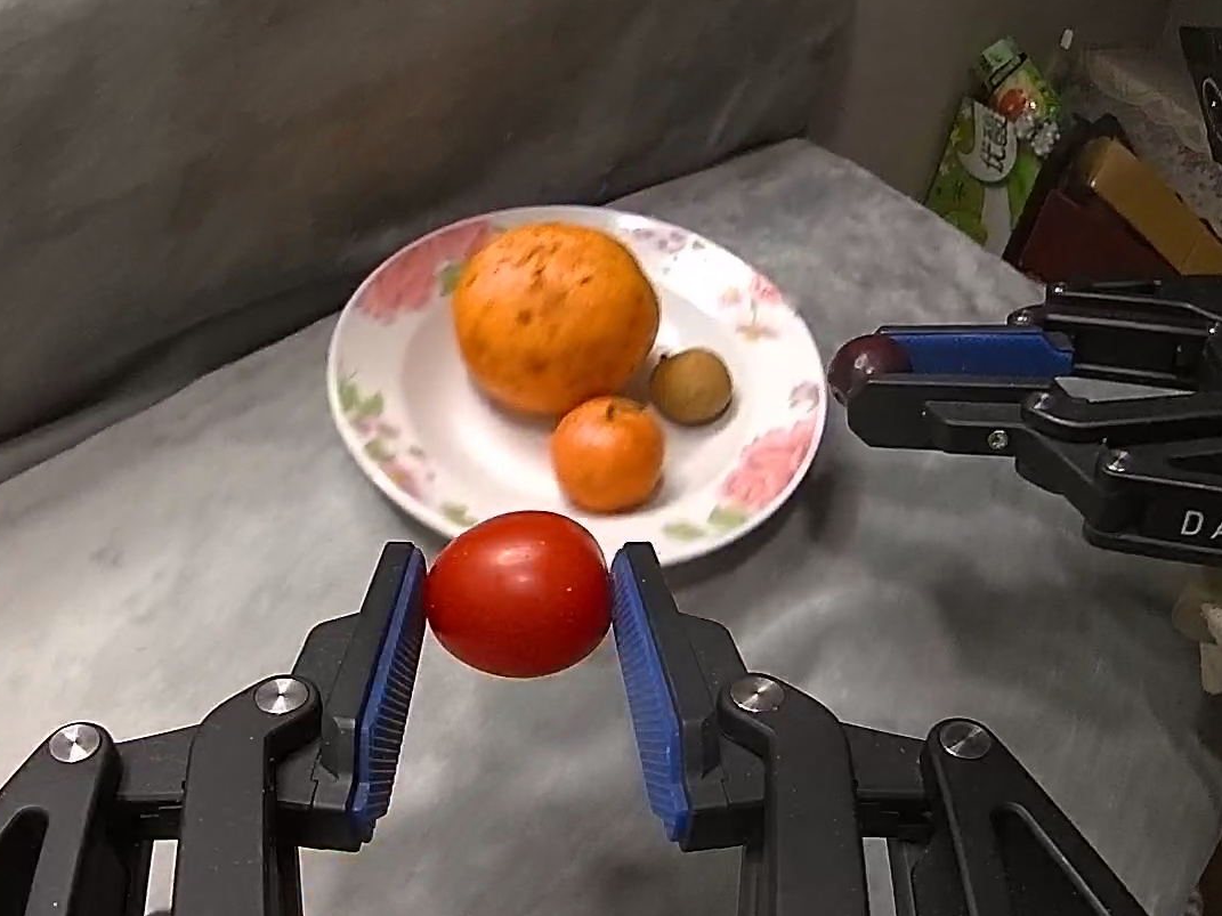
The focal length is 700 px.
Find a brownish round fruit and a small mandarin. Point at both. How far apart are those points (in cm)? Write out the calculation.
Brownish round fruit: at (690, 388), depth ≈ 24.6 cm
Small mandarin: at (609, 453), depth ≈ 21.4 cm
Gap in the image plane ≈ 3.9 cm
Depth gap = 24.6 - 21.4 = 3.2 cm
Total distance = √(gap in the image plane² + depth gap²) = √(3.9² + 3.2²) = 5.0 cm
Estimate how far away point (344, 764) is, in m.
0.07
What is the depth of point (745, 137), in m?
0.41
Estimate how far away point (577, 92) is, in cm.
31.7
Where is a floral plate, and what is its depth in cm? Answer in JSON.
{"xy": [774, 468], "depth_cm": 21.7}
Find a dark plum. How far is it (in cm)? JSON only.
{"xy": [854, 359], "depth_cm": 16.6}
